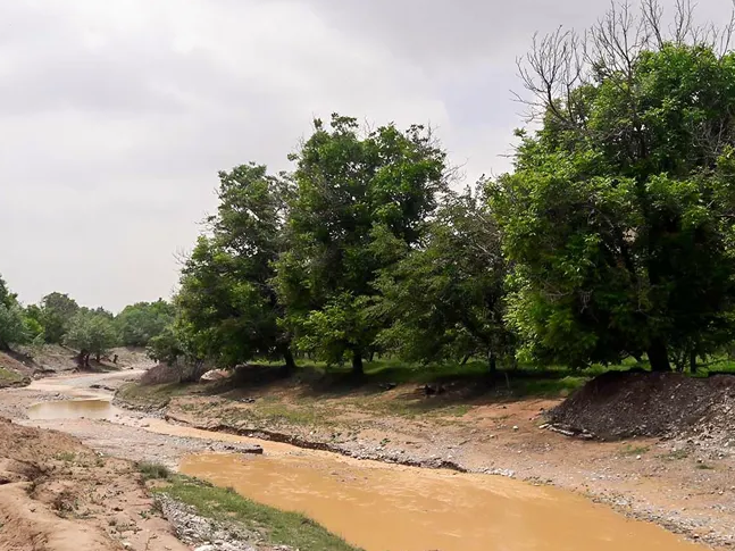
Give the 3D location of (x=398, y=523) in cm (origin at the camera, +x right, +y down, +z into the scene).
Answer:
(64, 536, 1501)

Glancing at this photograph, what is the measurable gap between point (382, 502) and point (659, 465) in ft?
23.4

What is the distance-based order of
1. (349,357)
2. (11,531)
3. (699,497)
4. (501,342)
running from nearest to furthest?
(11,531)
(699,497)
(501,342)
(349,357)

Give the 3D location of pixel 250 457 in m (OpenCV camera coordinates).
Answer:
(-4.04, 6.26, 23.37)

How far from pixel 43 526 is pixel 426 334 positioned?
22323 mm

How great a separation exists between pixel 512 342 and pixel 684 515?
1445cm

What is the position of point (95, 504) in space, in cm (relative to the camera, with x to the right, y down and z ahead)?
(-515, 436, 1262)

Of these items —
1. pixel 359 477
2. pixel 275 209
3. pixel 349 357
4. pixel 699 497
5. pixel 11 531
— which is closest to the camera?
pixel 11 531

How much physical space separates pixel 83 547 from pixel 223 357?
3285 cm

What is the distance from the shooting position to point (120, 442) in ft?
82.0

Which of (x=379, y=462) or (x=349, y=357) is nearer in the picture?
(x=379, y=462)

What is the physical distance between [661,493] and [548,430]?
21.4ft

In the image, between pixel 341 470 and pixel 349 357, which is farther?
pixel 349 357

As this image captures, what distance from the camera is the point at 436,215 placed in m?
34.3

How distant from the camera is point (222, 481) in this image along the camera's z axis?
19.2m

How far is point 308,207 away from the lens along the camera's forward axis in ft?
128

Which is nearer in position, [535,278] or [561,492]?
[561,492]

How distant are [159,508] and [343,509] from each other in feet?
16.2

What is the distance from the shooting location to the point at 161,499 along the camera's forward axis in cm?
1375

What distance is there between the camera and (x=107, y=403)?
1916 inches

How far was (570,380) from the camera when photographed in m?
28.7

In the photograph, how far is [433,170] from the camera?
37783mm

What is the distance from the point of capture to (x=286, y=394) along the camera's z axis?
3840 cm
